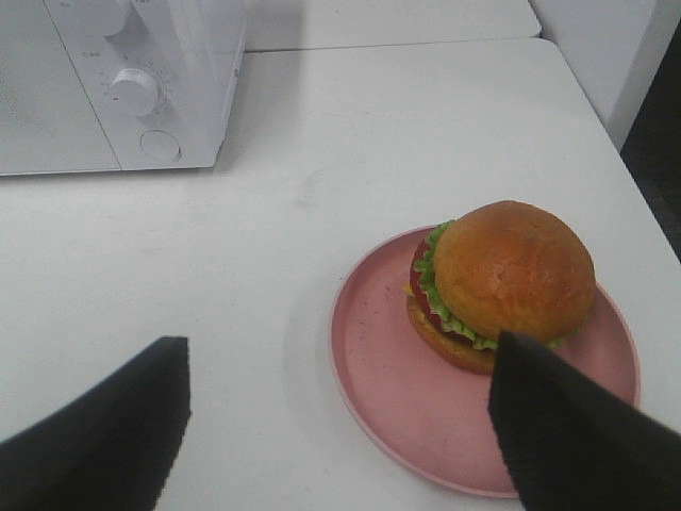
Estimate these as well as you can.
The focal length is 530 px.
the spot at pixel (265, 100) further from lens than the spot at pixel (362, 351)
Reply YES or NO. YES.
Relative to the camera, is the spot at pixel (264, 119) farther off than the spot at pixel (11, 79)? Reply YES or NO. YES.
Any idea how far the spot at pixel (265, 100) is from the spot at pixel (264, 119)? 3.7 cm.
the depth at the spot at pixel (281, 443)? 36.0 cm.
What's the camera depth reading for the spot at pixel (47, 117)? 48.2 cm.
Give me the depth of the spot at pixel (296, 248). 47.1 cm.
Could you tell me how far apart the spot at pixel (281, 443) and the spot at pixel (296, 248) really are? 17.0 cm.
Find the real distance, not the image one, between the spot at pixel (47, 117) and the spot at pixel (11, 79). 4.2 cm.
